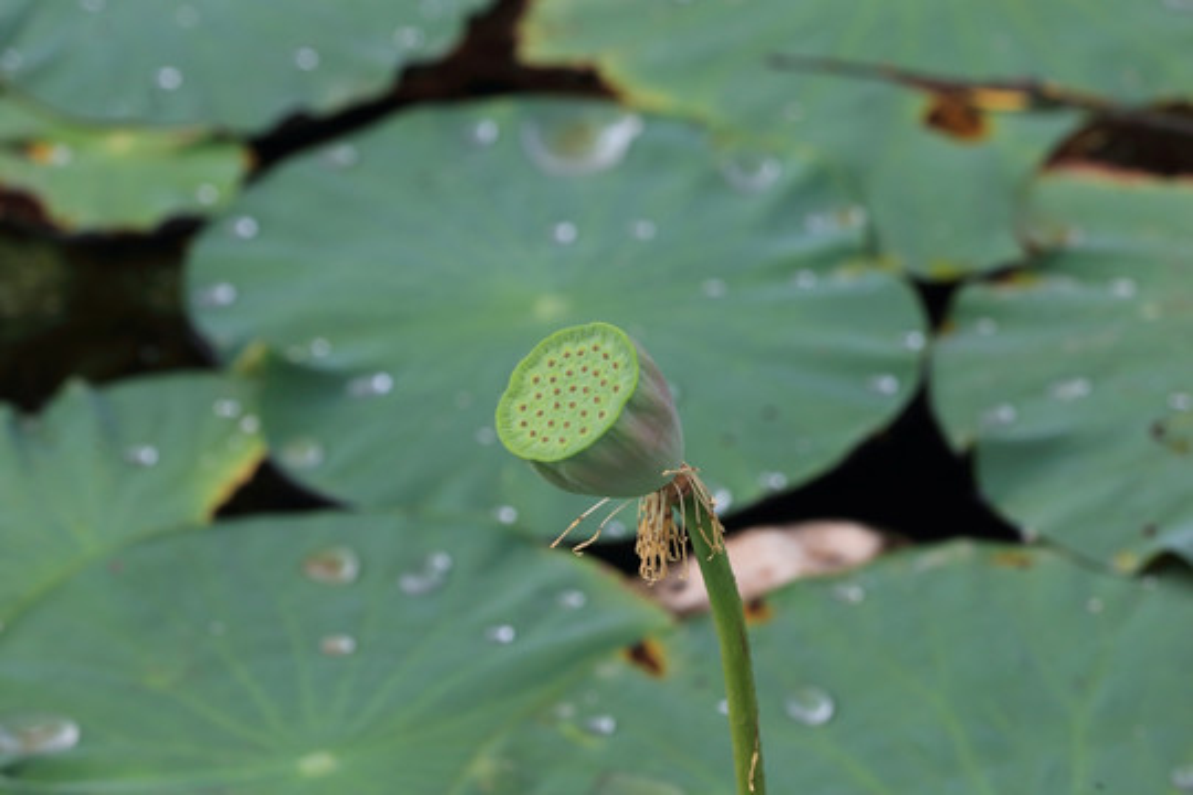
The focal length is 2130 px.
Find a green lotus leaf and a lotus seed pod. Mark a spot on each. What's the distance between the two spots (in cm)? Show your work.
Green lotus leaf: pixel (540, 261), depth ≈ 113.4 cm
Lotus seed pod: pixel (593, 414), depth ≈ 67.7 cm
Difference in the image plane ≈ 8.3 cm
Depth difference = 113.4 − 67.7 = 45.7 cm
Total distance = √(difference in the image plane² + depth difference²) = √(8.3² + 45.7²) = 46.4 cm
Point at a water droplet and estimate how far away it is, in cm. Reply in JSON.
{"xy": [579, 140], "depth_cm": 120.2}
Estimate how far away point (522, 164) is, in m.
1.194
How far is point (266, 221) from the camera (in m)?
1.176
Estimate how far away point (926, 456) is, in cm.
106.5
